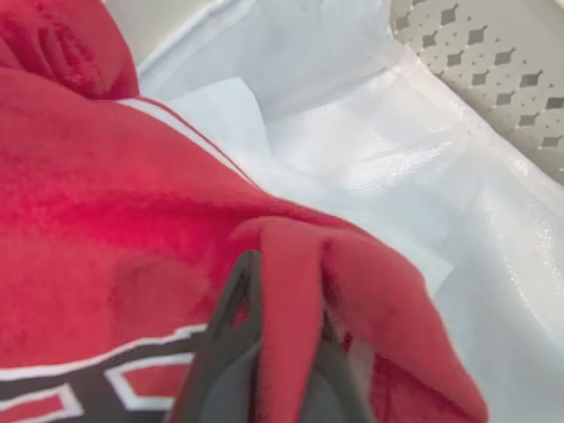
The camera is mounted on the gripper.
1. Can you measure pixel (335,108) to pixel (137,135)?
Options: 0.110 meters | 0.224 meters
0.110 meters
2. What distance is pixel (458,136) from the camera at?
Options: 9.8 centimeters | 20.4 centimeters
20.4 centimeters
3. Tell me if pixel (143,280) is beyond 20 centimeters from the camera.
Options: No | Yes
No
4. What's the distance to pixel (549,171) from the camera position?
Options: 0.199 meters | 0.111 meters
0.199 meters
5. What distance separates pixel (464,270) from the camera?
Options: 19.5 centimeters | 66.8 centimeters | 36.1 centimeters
19.5 centimeters
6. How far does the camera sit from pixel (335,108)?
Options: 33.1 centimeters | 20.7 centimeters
20.7 centimeters
